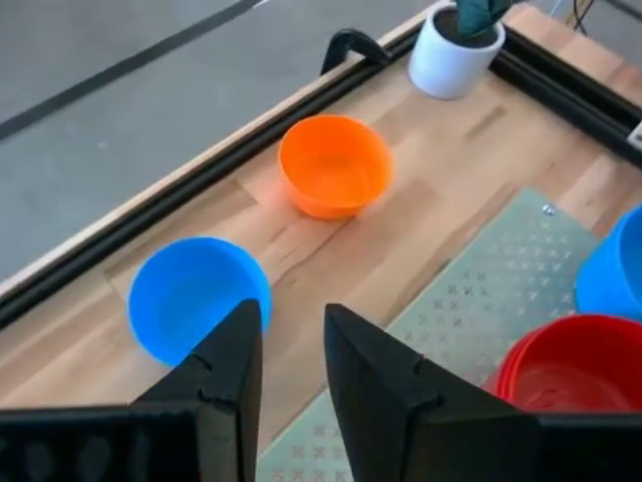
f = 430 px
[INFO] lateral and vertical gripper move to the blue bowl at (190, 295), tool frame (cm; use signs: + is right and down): -7.6, 13.0
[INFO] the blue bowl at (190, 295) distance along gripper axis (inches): 10.8
